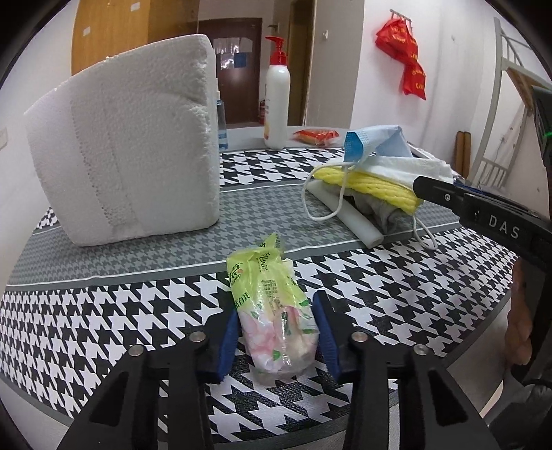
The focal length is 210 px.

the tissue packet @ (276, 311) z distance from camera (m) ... 0.10
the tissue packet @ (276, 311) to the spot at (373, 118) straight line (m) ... 1.55
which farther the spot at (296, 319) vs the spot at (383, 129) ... spot at (383, 129)
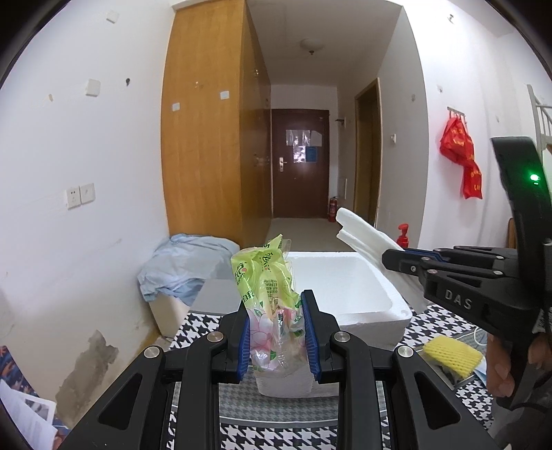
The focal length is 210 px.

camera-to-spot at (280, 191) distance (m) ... 3.84
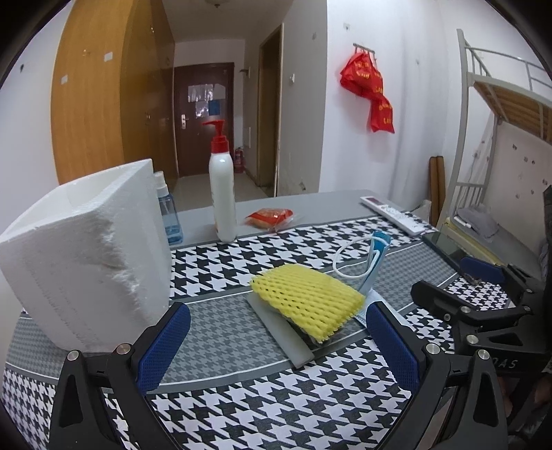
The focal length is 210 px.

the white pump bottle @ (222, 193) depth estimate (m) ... 0.31
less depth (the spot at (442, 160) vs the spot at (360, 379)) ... spot at (360, 379)
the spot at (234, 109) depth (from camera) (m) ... 3.12
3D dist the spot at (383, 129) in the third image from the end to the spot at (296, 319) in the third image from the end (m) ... 0.17
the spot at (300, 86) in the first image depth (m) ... 2.16
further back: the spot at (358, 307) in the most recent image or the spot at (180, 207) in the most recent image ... spot at (180, 207) in the most recent image
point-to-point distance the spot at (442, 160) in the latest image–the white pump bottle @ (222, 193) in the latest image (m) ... 2.43
